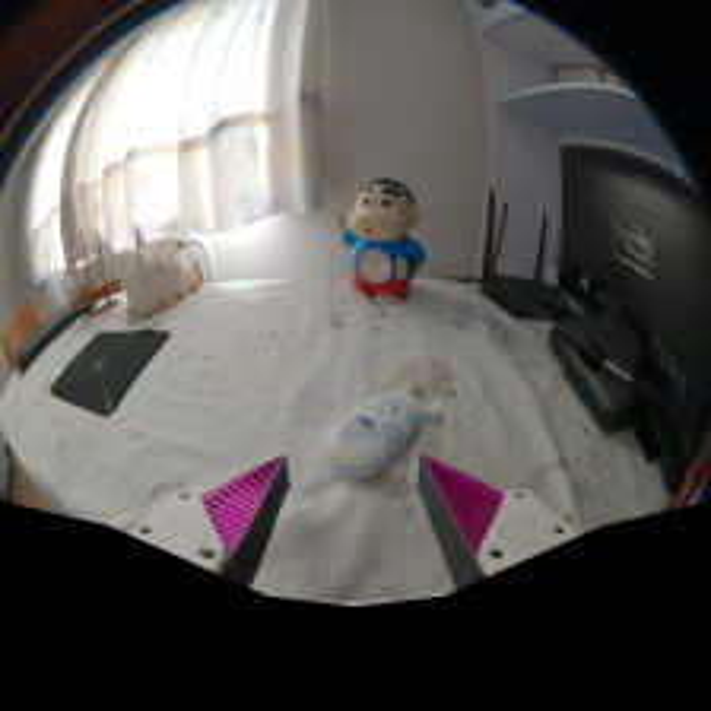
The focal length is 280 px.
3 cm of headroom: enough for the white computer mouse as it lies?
Yes.
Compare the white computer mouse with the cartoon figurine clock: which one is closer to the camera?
white computer mouse
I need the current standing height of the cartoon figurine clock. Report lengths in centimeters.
20.7
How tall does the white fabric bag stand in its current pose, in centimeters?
13.5
